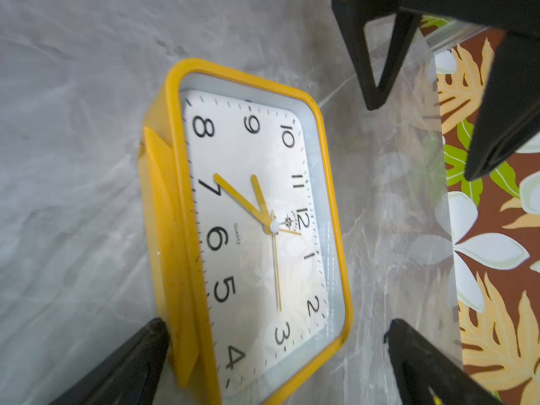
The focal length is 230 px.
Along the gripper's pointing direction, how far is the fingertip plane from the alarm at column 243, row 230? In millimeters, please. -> I'd say 32 mm.
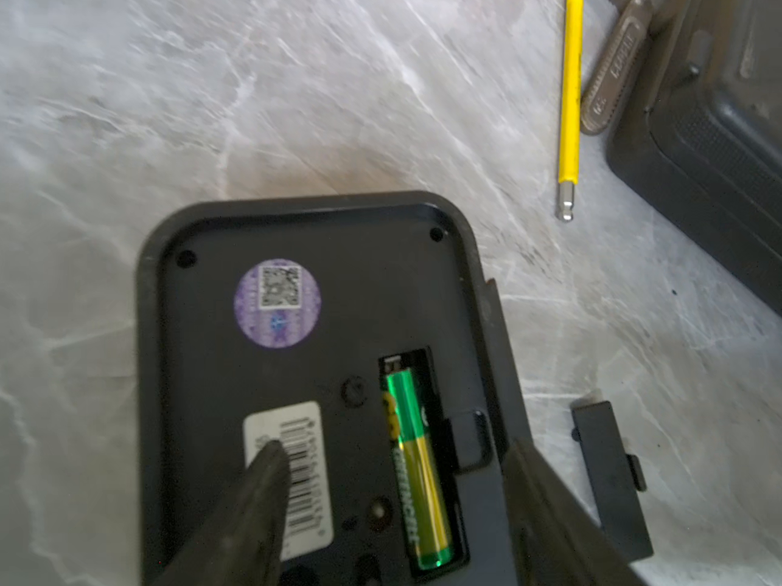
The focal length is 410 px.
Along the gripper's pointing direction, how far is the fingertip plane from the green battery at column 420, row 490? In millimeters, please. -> I'd say 9 mm.
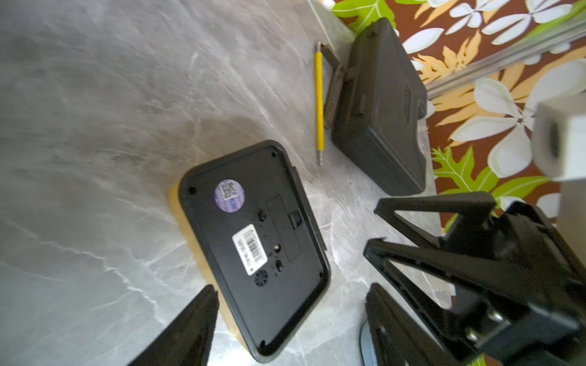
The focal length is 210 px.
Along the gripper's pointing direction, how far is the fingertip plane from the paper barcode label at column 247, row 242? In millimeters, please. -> I'd say 60 mm.
